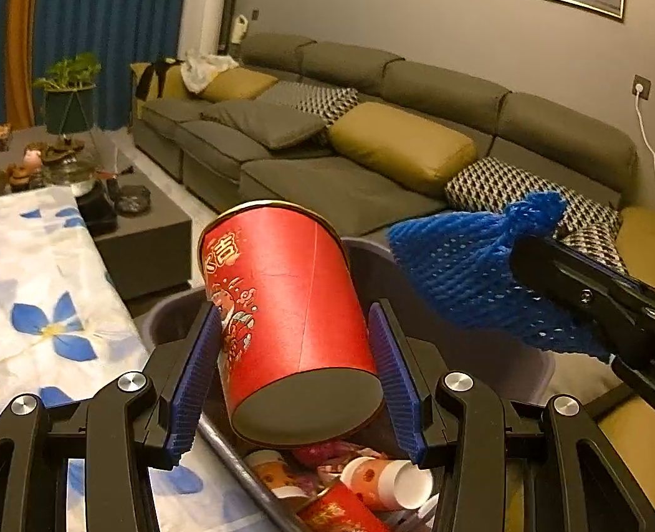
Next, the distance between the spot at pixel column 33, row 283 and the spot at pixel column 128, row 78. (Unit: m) approximately 3.096 m
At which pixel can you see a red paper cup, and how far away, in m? column 288, row 319, 0.112 m
